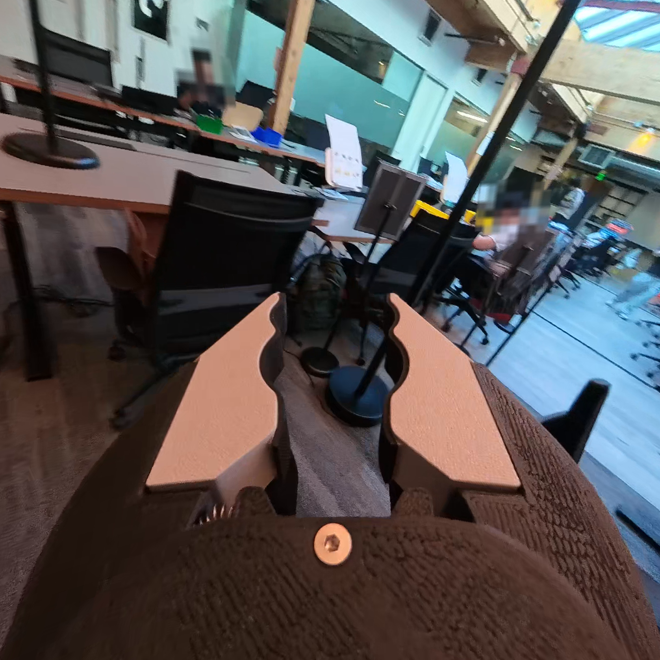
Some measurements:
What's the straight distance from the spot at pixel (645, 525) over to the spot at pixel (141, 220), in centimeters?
279.3
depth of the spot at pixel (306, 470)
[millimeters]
1347
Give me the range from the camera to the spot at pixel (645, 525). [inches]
67.1
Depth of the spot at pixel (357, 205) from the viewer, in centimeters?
228.6
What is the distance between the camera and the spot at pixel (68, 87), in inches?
84.9
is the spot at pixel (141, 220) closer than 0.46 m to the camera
No
